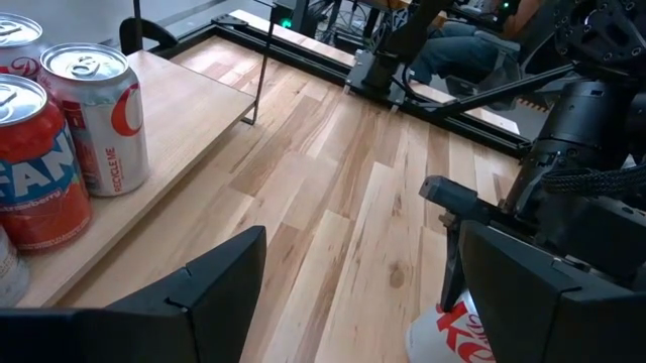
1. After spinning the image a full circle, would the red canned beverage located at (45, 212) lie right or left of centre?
Left.
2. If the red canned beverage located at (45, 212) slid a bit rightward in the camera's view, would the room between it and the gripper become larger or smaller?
Smaller.
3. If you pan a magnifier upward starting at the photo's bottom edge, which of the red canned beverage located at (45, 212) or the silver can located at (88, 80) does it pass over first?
The red canned beverage.
